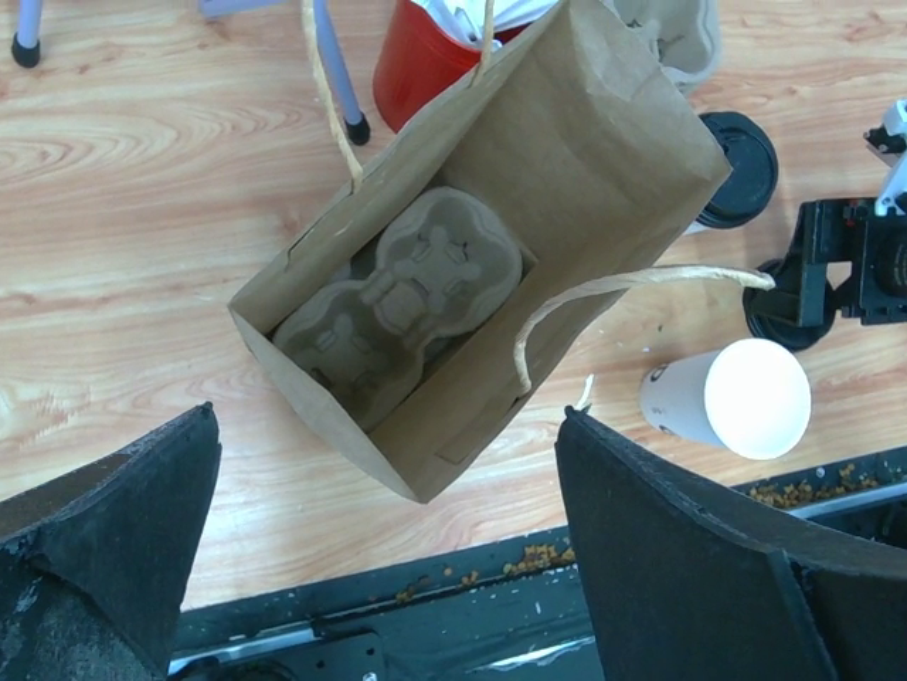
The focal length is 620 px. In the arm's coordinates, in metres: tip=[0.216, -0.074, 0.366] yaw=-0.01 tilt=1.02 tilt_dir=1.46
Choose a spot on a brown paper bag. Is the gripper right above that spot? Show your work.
Brown paper bag: at (564, 134)
Going straight down, the gripper lands at: (317, 421)
Gap right in the image ~ 0.126 m
Gap up in the image ~ 0.161 m
Image right, in the arm's axes = (cos(yaw), sin(yaw)) = (cos(-0.01), sin(-0.01)) = (1.000, -0.010)
Image up, in the arm's axes = (-sin(yaw), cos(yaw)) = (0.010, 1.000)
Move = gap right * image right + gap up * image up = 0.126 * (1.000, -0.010) + 0.161 * (0.010, 1.000) = (0.128, 0.160) m
New position = tip + move = (0.216, -0.074) + (0.128, 0.160) = (0.344, 0.086) m
Length of the move = sqrt(0.128**2 + 0.160**2) = 0.205 m
Lined up (within 0.02 m)? 0.205 >= 0.02, so no
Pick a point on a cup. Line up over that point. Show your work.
Cup: at (726, 397)
Going straight down, the gripper lands at: (317, 421)
Gap right in the image ~ 0.292 m
Gap up in the image ~ 0.018 m
Image right, in the arm's axes = (cos(yaw), sin(yaw)) = (cos(-0.01), sin(-0.01)) = (1.000, -0.010)
Image up, in the arm's axes = (-sin(yaw), cos(yaw)) = (0.010, 1.000)
Move = gap right * image right + gap up * image up = 0.292 * (1.000, -0.010) + 0.018 * (0.010, 1.000) = (0.292, 0.015) m
New position = tip + move = (0.216, -0.074) + (0.292, 0.015) = (0.508, -0.059) m
Length of the move = sqrt(0.292**2 + 0.015**2) = 0.292 m
Lined up before moving (within 0.02 m)? 0.292 >= 0.02, so no
